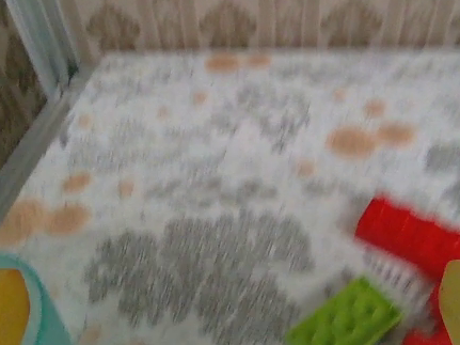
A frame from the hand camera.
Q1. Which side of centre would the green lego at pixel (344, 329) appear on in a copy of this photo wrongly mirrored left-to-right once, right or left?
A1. left

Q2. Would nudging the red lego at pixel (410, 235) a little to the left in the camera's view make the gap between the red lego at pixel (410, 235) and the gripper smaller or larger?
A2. smaller

